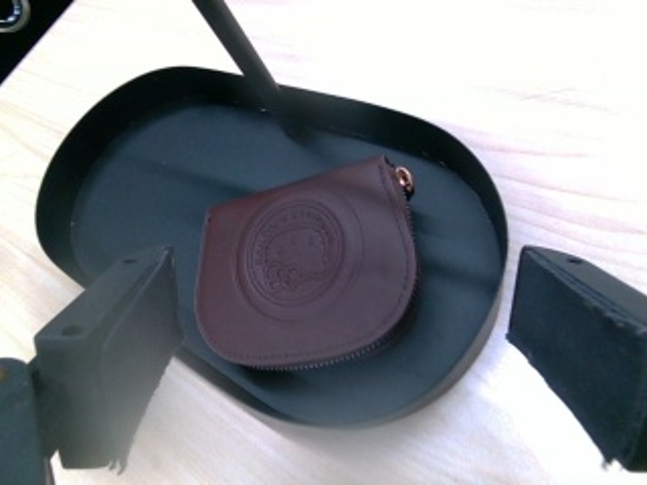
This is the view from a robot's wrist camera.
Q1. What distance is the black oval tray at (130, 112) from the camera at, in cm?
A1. 31.9 cm

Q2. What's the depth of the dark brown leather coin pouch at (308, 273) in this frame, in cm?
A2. 18.9 cm

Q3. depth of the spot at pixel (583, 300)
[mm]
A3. 78 mm

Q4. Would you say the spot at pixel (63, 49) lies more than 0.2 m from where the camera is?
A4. yes

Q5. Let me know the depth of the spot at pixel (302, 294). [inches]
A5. 7.4 in

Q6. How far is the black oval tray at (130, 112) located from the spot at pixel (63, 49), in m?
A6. 0.181 m

